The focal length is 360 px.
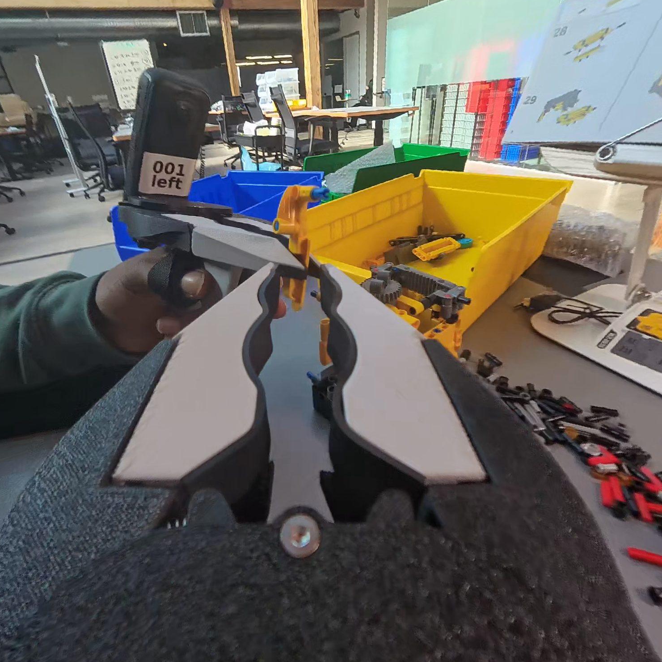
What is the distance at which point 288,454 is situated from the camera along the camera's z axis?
0.26 m

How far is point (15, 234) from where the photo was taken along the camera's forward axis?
9.595 feet

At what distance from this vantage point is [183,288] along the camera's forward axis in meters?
0.20

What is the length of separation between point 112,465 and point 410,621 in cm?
5.2

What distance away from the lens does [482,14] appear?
13.393 ft

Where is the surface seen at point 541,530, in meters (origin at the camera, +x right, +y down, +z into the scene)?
(0.032, 0.030, 0.062)

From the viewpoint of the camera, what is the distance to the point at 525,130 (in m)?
0.35

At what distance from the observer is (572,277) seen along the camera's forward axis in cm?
47.2

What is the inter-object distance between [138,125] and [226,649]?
0.27 m

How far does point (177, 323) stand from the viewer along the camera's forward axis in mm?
233

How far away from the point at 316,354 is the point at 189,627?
31.4 centimetres

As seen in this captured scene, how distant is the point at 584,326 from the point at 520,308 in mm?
60

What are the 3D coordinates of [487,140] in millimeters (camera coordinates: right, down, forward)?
(1993, -2522, 4652)

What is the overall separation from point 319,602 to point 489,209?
586 mm

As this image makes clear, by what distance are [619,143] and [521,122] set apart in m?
0.10

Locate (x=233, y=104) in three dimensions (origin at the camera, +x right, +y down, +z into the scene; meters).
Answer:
(-1.371, -3.148, 4.599)

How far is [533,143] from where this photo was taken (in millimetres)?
348

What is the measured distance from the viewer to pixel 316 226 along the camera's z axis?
43.7 centimetres
